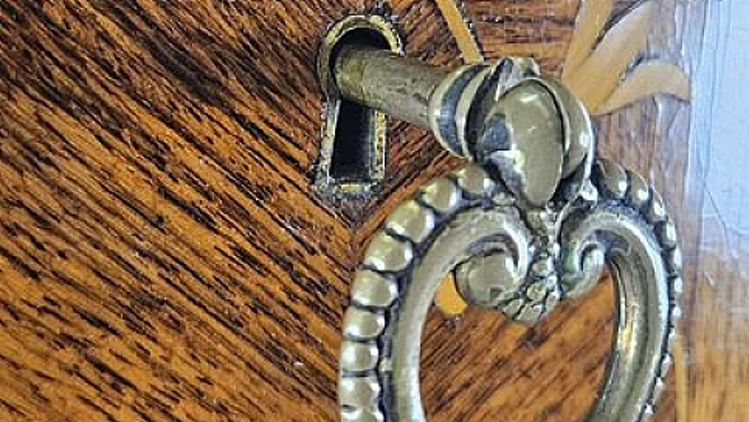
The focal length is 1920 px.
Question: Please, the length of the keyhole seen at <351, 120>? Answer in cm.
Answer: 2.0 centimeters

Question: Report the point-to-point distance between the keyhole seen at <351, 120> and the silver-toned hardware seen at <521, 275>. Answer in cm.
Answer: 3.2 centimeters

